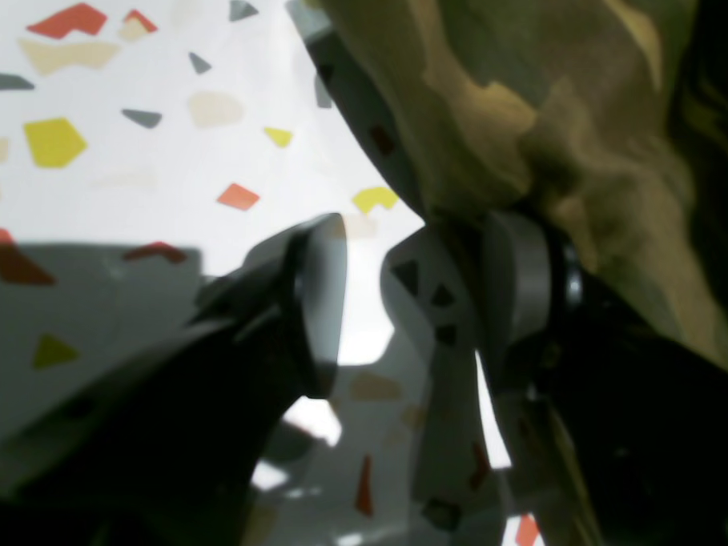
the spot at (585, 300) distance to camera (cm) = 7.6
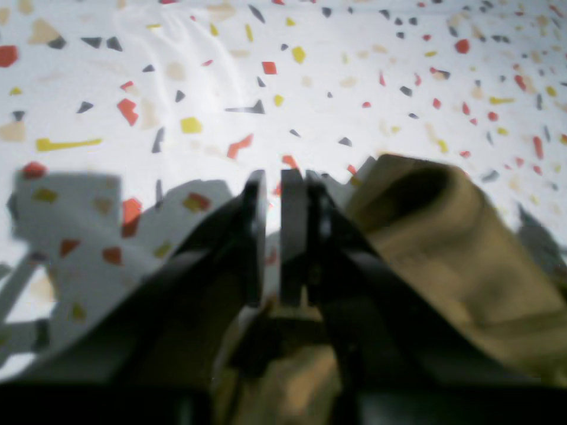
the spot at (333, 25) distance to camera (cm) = 20.5
